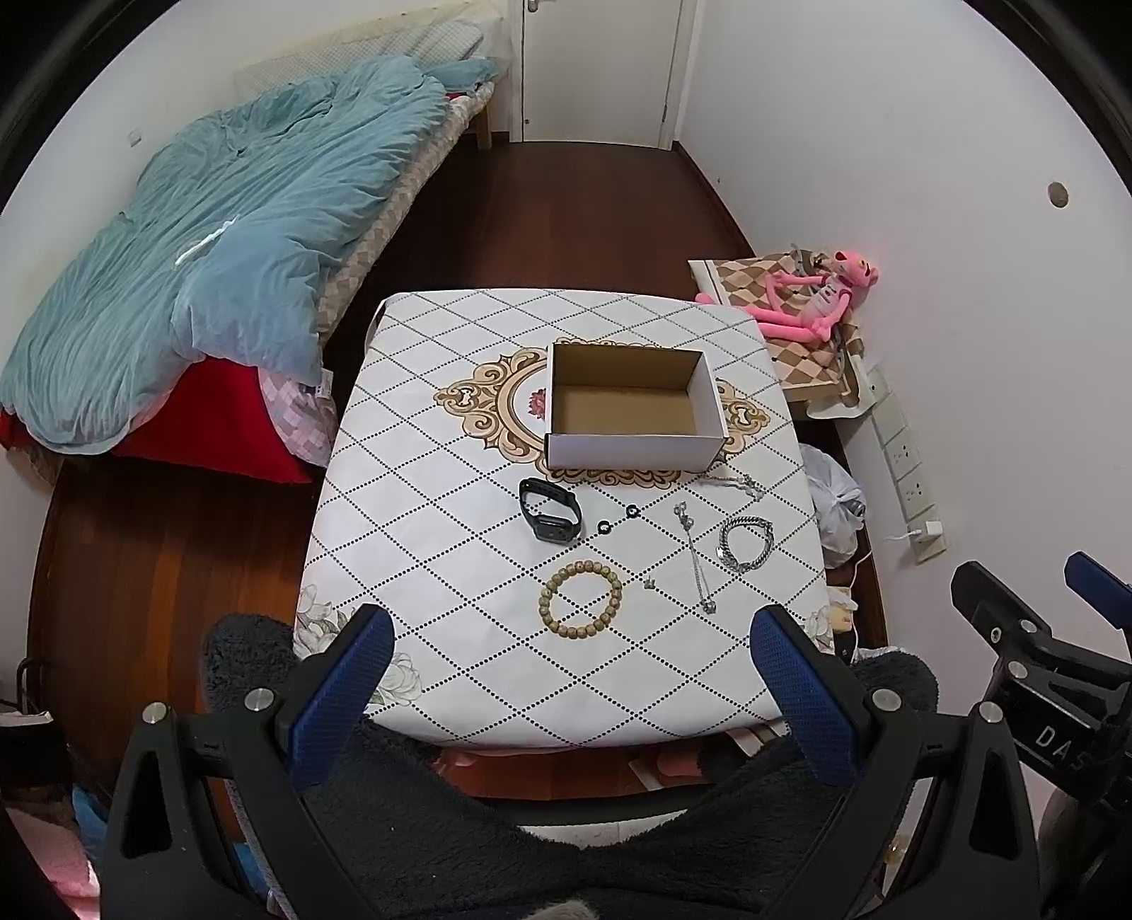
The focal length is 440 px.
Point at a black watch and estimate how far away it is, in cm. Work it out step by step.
Pixel: (550, 510)
Endpoints: (550, 482), (550, 543)
Span in pixels = 543 - 482 = 61 px
Actual span ~ 6.1 cm
Distance from the camera = focal length * actual span / span in pixels = 440 * 6.1 / 61 = 44.0 cm
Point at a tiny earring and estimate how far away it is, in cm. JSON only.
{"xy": [648, 582], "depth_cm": 40.7}
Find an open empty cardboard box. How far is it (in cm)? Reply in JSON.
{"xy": [634, 407], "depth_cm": 50.3}
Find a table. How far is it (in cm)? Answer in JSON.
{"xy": [439, 567], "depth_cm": 40.8}
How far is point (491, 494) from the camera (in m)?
0.447
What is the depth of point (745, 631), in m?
0.391
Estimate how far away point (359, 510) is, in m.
0.429
